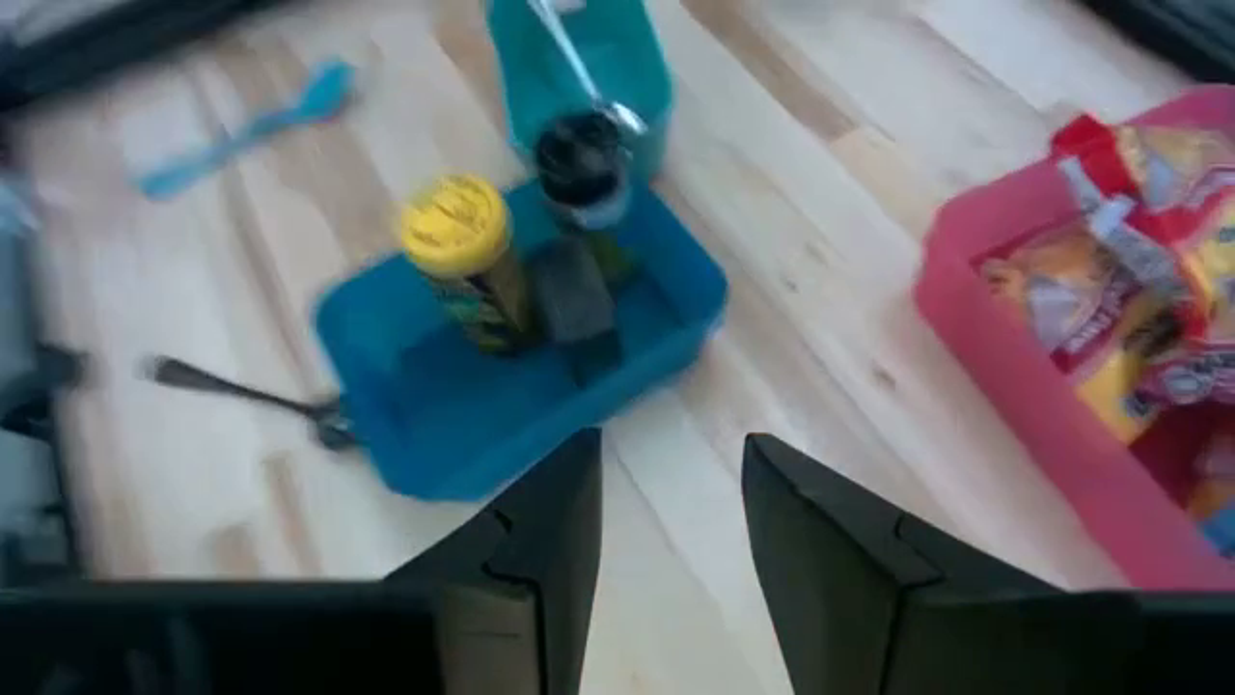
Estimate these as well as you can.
Going from the black lid near <581, 153> to the yellow-lidded jar near <456, 215> in camera left/right, up/down and forward/back terms: 55 mm to the left, 32 mm down and 15 mm back.
The horizontal direction the red tray near <1125, 485> must move in the image to reach the black lid is left.
Vertical direction in the photo, the red tray near <1125, 485> to the yellow-lidded jar: up.
